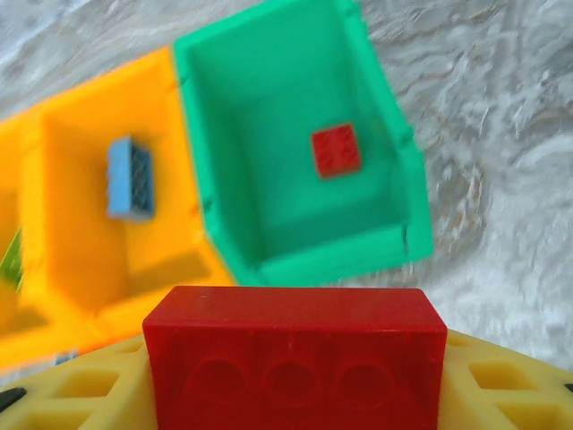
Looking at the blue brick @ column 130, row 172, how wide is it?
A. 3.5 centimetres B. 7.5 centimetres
A.
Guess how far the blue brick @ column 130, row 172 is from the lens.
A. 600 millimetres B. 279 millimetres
B.
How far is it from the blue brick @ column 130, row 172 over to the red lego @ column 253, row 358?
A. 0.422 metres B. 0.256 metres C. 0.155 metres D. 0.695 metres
B.
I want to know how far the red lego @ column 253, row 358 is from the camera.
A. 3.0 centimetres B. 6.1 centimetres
B.
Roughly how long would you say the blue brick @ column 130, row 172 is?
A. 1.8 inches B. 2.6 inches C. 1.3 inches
B.
